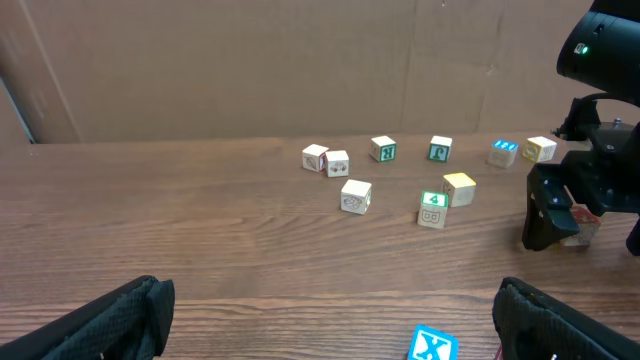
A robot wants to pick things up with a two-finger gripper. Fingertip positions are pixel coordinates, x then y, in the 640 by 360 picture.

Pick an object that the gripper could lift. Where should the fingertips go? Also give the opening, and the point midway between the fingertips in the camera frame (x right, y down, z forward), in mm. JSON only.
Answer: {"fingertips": [[336, 198], [376, 207]], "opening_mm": 53, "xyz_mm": [44, 28, 410]}

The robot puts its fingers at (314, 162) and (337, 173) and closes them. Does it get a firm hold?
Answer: No

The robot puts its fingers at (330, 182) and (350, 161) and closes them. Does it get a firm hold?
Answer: Yes

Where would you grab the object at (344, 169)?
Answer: [[298, 163], [354, 170]]

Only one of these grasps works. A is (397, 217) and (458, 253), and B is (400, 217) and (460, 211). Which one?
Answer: B

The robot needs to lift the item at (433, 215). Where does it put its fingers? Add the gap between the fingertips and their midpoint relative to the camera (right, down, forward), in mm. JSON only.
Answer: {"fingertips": [[409, 211], [453, 218]], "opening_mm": 51, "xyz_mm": [130, 41, 385]}

